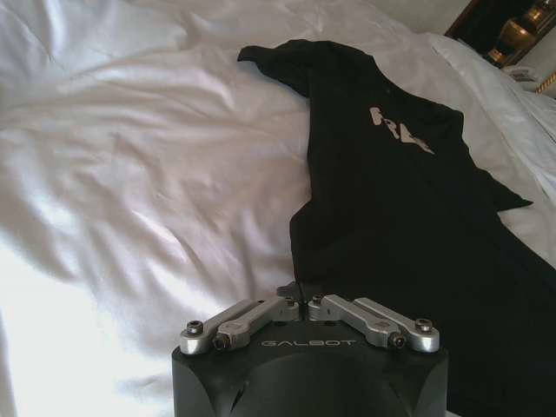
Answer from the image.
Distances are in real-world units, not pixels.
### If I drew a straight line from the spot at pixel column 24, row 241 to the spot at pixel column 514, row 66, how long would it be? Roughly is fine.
around 265cm

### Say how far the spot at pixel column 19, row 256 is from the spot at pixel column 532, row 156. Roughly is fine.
around 113cm

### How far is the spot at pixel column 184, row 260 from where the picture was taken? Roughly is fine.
around 27cm

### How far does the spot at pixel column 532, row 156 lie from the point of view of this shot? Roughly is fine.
around 93cm

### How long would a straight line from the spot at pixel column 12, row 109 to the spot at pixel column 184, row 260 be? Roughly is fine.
around 21cm

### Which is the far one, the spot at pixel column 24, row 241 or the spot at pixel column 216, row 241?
the spot at pixel column 216, row 241

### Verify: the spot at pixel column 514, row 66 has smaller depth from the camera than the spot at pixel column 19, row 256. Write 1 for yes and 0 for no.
0

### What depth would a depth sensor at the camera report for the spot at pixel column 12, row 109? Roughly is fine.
around 30cm

